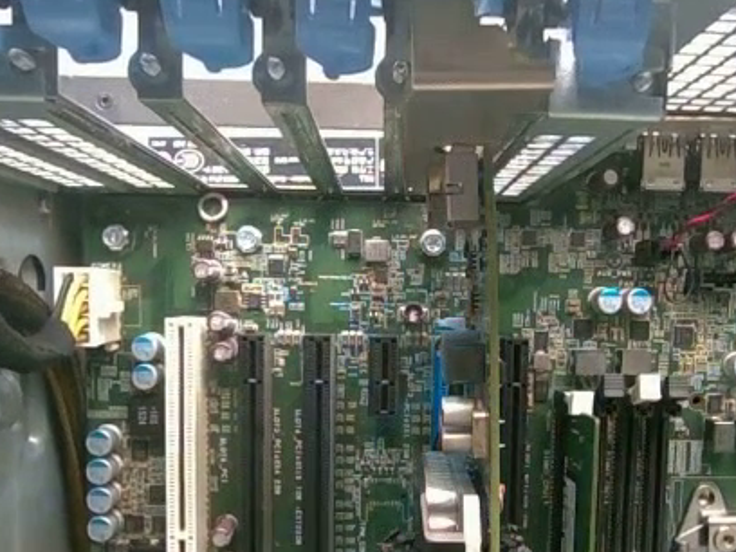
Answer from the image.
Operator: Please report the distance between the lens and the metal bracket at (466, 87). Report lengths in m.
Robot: 0.120 m
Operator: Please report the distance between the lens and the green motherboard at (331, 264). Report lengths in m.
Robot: 0.230 m
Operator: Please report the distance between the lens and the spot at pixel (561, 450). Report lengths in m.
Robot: 0.219 m
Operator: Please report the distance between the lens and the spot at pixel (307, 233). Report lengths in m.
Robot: 0.230 m
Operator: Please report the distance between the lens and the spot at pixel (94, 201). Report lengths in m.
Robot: 0.232 m
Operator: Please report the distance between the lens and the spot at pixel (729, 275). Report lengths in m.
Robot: 0.213 m
